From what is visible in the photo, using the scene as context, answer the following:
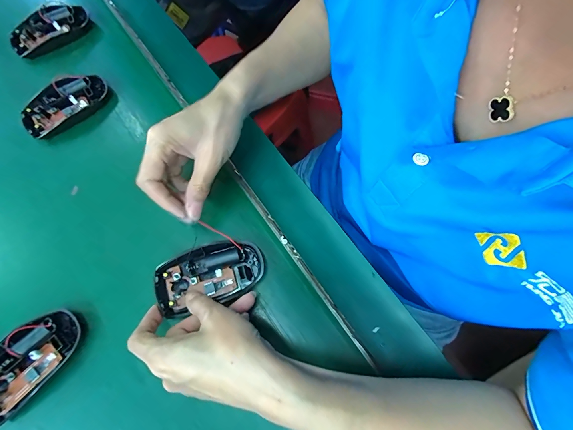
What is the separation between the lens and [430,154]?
0.198m

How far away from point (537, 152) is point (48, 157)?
1.517 ft

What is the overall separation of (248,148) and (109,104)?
0.626 feet

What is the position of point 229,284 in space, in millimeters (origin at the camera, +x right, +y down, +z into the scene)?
(-55, 67, 296)

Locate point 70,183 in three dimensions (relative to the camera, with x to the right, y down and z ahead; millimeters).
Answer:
(-258, -38, 365)

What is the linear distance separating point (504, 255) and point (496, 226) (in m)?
0.024

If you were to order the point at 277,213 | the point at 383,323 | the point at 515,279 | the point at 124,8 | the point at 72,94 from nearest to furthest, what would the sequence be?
the point at 515,279 → the point at 383,323 → the point at 277,213 → the point at 72,94 → the point at 124,8

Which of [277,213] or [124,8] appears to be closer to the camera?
[277,213]

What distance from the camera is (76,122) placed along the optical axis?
0.368 m

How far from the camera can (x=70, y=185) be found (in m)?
0.365

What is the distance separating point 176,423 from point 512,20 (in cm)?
37.1

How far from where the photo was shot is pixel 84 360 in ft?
0.964

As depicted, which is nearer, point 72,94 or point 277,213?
point 277,213

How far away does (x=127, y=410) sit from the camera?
28.4 cm

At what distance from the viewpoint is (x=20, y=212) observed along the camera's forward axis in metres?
0.354

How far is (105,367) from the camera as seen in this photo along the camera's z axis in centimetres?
29.4

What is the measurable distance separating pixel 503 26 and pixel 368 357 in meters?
0.259

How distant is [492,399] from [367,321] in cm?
10.3

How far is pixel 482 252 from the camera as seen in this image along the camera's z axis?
0.192 metres

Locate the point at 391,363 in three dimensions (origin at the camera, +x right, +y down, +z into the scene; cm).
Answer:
(9.3, 13.2, 27.0)

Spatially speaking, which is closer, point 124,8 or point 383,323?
point 383,323

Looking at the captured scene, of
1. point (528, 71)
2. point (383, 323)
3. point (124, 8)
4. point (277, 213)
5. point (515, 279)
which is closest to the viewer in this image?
point (528, 71)

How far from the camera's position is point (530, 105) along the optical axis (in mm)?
142
